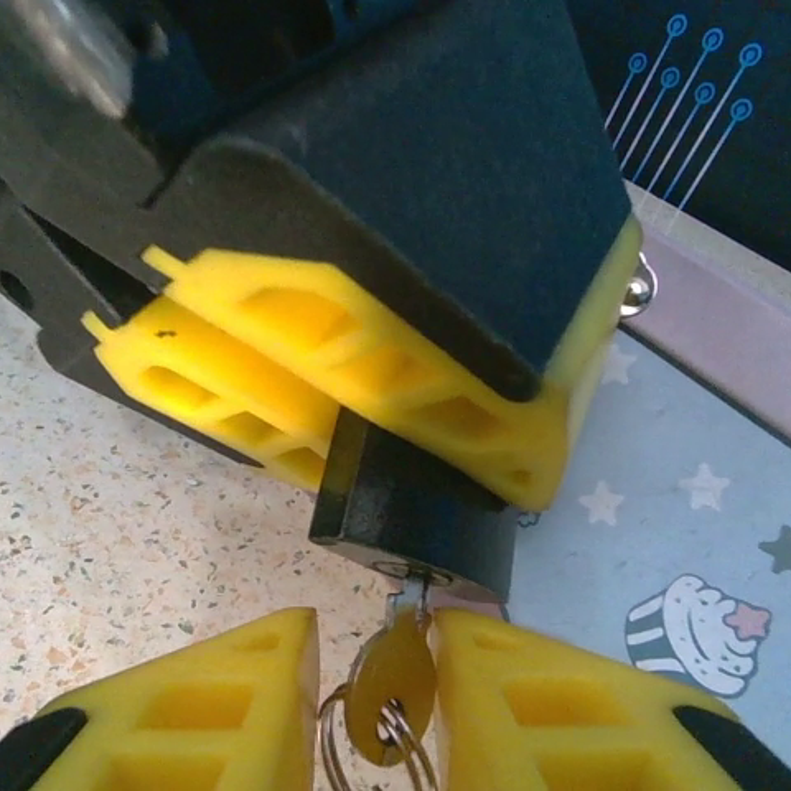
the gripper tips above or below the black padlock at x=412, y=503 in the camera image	Below.
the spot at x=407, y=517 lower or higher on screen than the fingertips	Higher.
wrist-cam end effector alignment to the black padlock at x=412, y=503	Right: 0.2 in and up: 0.9 in.
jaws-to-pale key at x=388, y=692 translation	Right: 0.1 in, down: 0.0 in and back: 0.3 in.
